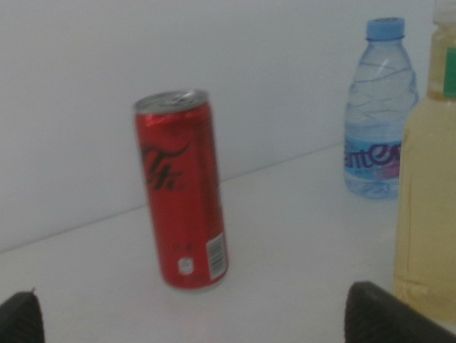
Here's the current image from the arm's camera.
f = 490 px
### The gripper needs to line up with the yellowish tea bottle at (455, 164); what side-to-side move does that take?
15.1 centimetres right.

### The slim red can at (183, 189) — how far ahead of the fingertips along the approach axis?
Approximately 21.7 centimetres.

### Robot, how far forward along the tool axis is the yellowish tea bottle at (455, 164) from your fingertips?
Approximately 16.3 centimetres.

